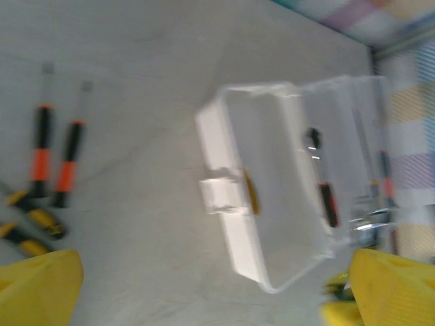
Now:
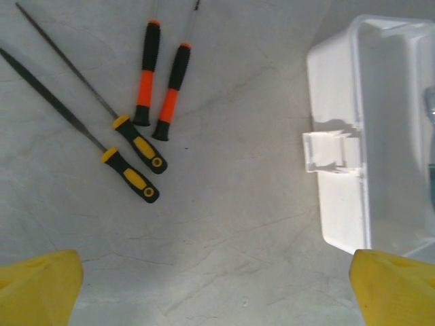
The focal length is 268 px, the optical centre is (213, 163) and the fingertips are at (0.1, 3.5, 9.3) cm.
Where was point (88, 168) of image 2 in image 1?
out of view
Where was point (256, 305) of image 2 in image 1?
out of view
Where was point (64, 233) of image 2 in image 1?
out of view
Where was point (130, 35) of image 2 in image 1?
[21, 120]
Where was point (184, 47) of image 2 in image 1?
[77, 124]
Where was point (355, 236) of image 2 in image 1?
[253, 267]
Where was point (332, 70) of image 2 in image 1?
[212, 129]
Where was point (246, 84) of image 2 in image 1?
[142, 146]
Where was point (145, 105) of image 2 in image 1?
[41, 180]
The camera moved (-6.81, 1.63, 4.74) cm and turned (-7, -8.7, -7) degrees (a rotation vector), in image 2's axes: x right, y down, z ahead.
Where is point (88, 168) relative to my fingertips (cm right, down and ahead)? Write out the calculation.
In image 1: out of view, so can't triangulate
Depth ≈ 23.1 cm
Right of the camera = (x - centre x) * depth / focal length = (88 - 213) * 23.1 / 268 = -10.8 cm
Down from the camera = (y - centre y) * depth / focal length = (168 - 163) * 23.1 / 268 = 0.4 cm
Offset = (right, down, depth) - fingertips = (-10.8, 0.4, 23.1) - (0.1, 3.5, 9.3) = (-10.9, -3.1, 13.8) cm
Between the fingers? no
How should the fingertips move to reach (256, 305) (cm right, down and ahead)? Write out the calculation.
In image 1: out of view, so can't triangulate
Depth ≈ 31.1 cm
Right of the camera = (x - centre x) * depth / focal length = (256 - 213) * 31.1 / 268 = 5.0 cm
Down from the camera = (y - centre y) * depth / focal length = (305 - 163) * 31.1 / 268 = 16.5 cm
Offset = (right, down, depth) - fingertips = (5.0, 16.5, 31.1) - (0.1, 3.5, 9.3) = (4.9, 13.0, 21.8) cm
Between the fingers? no
